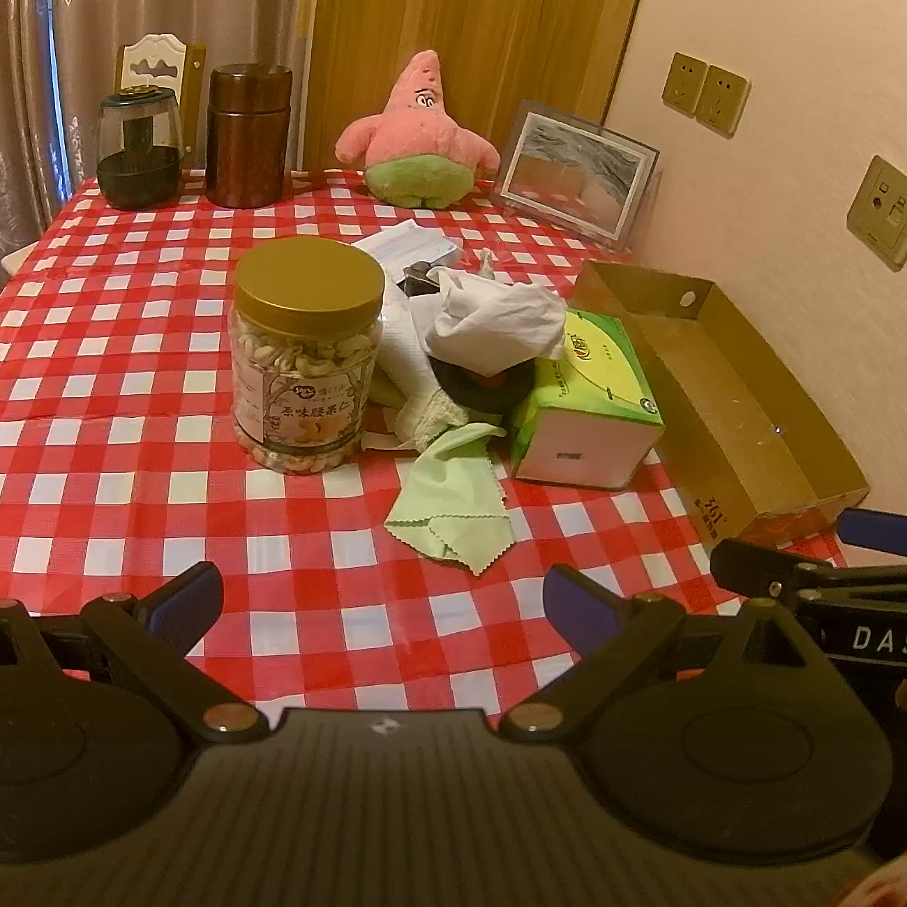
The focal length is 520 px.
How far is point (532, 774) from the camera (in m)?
0.05
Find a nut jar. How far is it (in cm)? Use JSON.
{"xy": [306, 328], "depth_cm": 28.5}
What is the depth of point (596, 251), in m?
0.69
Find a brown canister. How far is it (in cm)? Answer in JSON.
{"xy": [248, 105], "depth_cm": 54.4}
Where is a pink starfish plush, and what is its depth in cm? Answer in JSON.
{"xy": [423, 162], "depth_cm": 62.2}
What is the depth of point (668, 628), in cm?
7.8
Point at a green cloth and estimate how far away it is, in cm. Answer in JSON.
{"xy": [450, 515], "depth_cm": 34.4}
